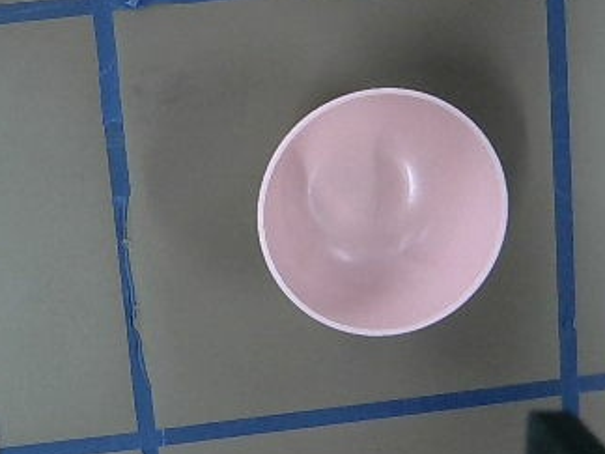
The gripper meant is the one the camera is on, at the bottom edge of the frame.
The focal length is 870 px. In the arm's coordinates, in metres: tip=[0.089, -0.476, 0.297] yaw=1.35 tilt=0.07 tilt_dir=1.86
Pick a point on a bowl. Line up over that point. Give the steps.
Bowl: pixel (385, 191)
Going straight down, the gripper lands at: (188, 194)
Gap right in the image ≈ 0.104 m
Gap up in the image ≈ 0.000 m
Image right, in the arm's axes = (cos(yaw), sin(yaw)) = (cos(1.35), sin(1.35)) = (0.219, 0.976)
Image up, in the arm's axes = (-sin(yaw), cos(yaw)) = (-0.976, 0.219)
Move = gap right × image right + gap up × image up = 0.104 × (0.219, 0.976) + 0.000 × (-0.976, 0.219) = (0.023, 0.102) m
Goal = tip + move = (0.089, -0.476) + (0.023, 0.102) = (0.112, -0.374) m
Length of the move = √(0.023² + 0.102²) = 0.105 m
Lined up already (within 0.02 m)? 0.105 ≥ 0.02, so no
